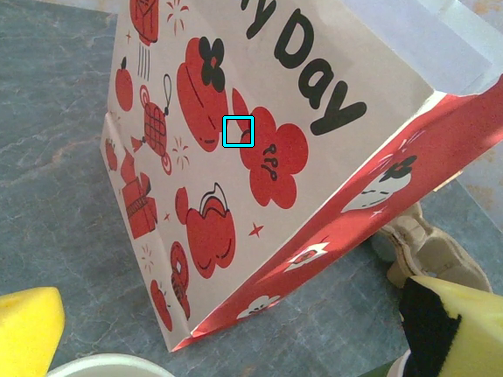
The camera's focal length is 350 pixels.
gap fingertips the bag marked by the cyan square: 76 millimetres
